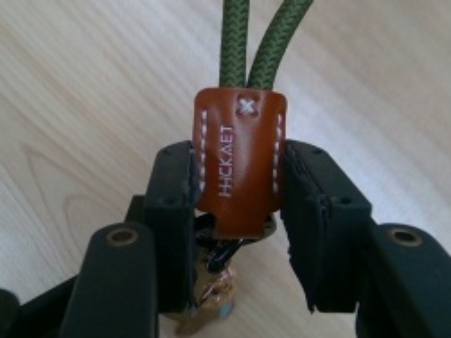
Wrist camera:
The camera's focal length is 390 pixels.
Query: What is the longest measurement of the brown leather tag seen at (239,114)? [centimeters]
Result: It comes to about 3.3 cm.
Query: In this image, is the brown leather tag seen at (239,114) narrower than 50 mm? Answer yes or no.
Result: Yes.
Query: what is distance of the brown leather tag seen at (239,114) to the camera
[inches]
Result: Close to 3.3 in.
